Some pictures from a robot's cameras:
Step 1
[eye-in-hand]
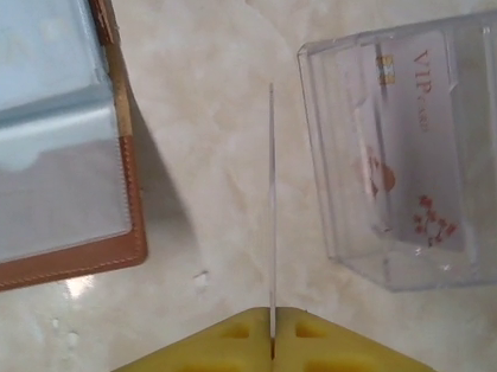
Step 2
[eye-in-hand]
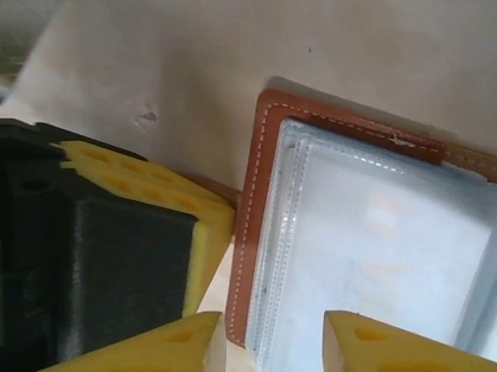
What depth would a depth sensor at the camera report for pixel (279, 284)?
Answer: 0.159 m
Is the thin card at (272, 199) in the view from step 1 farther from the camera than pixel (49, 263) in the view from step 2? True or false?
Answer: True
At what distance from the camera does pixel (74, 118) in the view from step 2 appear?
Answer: 0.205 m
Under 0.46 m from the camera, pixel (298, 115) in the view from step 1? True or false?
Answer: True
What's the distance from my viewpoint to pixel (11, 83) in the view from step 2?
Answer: 0.093 m
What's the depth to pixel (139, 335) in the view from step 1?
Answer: 0.243 m
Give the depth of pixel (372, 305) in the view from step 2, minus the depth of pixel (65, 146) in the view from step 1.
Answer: -0.071 m
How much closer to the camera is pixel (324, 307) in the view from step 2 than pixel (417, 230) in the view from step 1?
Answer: 0.045 m
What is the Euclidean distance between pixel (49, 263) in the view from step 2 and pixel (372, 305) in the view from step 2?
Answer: 0.090 m
